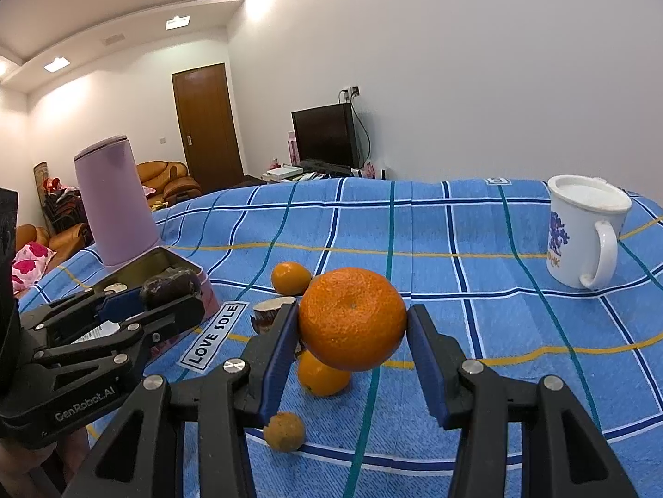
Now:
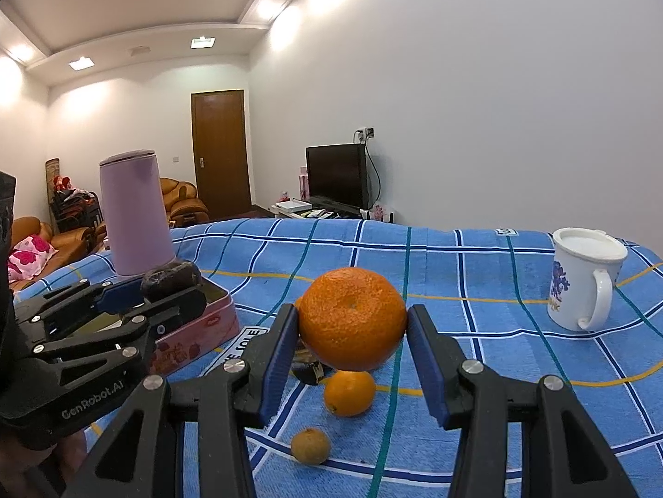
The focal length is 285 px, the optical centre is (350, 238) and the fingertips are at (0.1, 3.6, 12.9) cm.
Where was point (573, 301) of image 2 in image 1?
[575, 256]
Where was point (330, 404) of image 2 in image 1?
[304, 383]
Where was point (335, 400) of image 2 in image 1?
[310, 378]
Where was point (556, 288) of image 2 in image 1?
[555, 241]
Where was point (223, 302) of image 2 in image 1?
[200, 278]
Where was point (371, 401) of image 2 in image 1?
[350, 377]
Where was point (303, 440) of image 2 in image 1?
[273, 426]
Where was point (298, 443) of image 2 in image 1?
[270, 429]
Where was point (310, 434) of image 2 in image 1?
[281, 420]
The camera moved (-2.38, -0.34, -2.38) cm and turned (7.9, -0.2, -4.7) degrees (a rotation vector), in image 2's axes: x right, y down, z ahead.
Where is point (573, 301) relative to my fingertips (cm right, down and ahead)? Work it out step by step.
In image 1: (575, 256)
Lens distortion: too large to triangulate
Depth by eye ≈ 23.1 cm
Right of the camera ≈ 24.1 cm
Down from the camera ≈ 6.9 cm
From the fingertips = (right, down, depth) - fingertips = (24.1, 6.9, 23.1) - (0.1, 3.6, 12.9) = (24.0, 3.3, 10.2) cm
Between the fingers? no
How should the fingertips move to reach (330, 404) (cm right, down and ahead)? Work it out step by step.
In image 1: (304, 383)
Lens distortion: too large to triangulate
Depth by eye ≈ 17.7 cm
Right of the camera ≈ -1.5 cm
Down from the camera ≈ 11.8 cm
From the fingertips = (right, down, depth) - fingertips = (-1.5, 11.8, 17.7) - (0.1, 3.6, 12.9) = (-1.6, 8.2, 4.8) cm
Between the fingers? no
